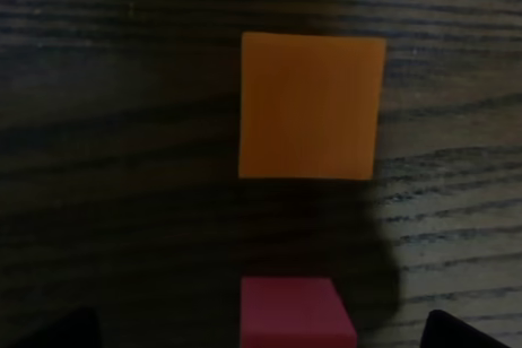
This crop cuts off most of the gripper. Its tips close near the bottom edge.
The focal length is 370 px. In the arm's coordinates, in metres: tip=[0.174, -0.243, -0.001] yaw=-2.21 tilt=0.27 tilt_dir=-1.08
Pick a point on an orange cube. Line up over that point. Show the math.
Orange cube: at (312, 104)
Where the gripper would land: (257, 333)
Gap right in the picture ≈ 0.008 m
Gap up in the picture ≈ 0.057 m
Picture right, in the arm's axes = (cos(yaw), sin(yaw)) = (cos(-2.21), sin(-2.21)) = (-0.597, -0.803)
Picture up, in the arm's axes = (-sin(yaw), cos(yaw)) = (0.803, -0.597)
Move = gap right * picture right + gap up * picture up = 0.008 * (-0.597, -0.803) + 0.057 * (0.803, -0.597) = (0.041, -0.040) m
Target = tip + move = (0.174, -0.243) + (0.041, -0.040) = (0.215, -0.283) m
Length of the move = sqrt(0.041^2 + (-0.040)^2) = 0.057 m
Lined up before moving (within 0.02 m)? 0.057 >= 0.02, so no
